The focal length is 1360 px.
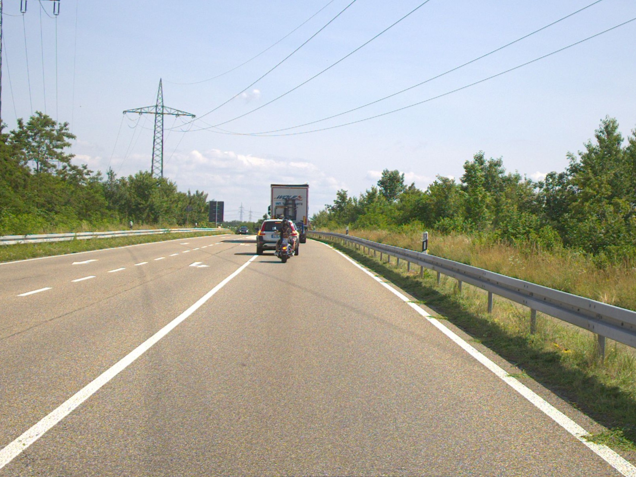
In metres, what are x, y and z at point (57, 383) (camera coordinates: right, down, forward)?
(-2.34, 1.29, 12.30)

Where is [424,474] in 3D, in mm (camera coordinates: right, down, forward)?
(636, 1402, 8164)

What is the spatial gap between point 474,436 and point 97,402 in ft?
10.5

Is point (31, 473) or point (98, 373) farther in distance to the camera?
point (98, 373)

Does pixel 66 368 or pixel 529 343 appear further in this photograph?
pixel 529 343

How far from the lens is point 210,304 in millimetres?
23879

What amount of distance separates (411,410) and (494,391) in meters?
1.60

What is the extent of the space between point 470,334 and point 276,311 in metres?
4.70

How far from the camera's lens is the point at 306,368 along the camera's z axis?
13767mm

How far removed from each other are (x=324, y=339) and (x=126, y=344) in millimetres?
2621

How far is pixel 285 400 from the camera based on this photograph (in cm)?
1136

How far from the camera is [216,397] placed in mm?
11564

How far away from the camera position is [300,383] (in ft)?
41.1

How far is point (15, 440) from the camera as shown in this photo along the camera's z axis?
359 inches

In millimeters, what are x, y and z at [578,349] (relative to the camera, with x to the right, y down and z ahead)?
(3088, 1307, 16154)

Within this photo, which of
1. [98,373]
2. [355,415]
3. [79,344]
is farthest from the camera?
[79,344]

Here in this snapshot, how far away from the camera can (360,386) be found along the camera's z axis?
1250 cm

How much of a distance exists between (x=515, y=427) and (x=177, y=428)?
2.51 meters

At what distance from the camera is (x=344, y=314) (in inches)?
858

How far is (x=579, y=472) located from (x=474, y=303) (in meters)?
14.6

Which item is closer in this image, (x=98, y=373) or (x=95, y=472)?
(x=95, y=472)

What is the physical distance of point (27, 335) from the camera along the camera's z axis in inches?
675

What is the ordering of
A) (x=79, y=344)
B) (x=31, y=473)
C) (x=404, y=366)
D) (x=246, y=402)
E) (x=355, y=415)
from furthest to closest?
(x=79, y=344) > (x=404, y=366) > (x=246, y=402) > (x=355, y=415) > (x=31, y=473)
